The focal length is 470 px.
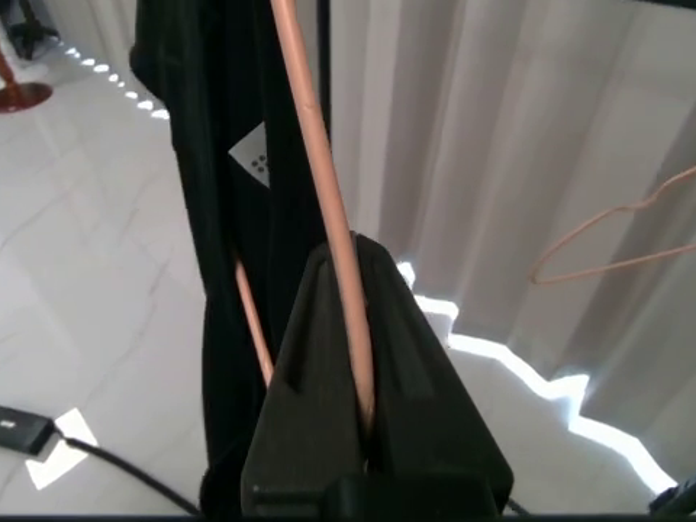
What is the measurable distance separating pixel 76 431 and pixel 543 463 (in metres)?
1.246

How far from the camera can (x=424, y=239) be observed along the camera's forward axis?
4.743ft

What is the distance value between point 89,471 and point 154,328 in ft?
1.467

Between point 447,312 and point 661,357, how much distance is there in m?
0.585

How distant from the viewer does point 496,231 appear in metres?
1.238

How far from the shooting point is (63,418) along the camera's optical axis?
4.084ft

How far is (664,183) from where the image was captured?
881 millimetres

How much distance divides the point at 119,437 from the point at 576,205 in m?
1.272

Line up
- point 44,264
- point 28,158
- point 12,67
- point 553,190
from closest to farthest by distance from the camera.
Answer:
point 553,190, point 44,264, point 28,158, point 12,67

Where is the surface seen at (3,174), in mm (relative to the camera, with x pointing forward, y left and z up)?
(2005, 1591, 400)

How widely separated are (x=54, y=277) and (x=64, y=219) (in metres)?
0.310

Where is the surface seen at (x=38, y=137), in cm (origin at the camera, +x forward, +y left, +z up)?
(219.1, 155.0, 62.3)

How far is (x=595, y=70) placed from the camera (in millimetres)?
880

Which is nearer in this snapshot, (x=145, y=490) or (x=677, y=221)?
(x=677, y=221)

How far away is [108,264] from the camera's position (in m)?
1.617

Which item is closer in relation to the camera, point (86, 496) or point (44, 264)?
point (86, 496)

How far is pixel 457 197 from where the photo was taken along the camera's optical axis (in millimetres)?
1281

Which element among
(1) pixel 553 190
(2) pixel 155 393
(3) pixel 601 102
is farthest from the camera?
(2) pixel 155 393

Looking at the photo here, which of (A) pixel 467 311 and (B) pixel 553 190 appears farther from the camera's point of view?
(A) pixel 467 311

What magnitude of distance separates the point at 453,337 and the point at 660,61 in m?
0.901

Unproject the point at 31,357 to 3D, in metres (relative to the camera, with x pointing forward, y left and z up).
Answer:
(1.380, 1.000, -0.305)

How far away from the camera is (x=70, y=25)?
2667mm

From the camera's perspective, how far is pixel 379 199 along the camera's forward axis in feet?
4.741
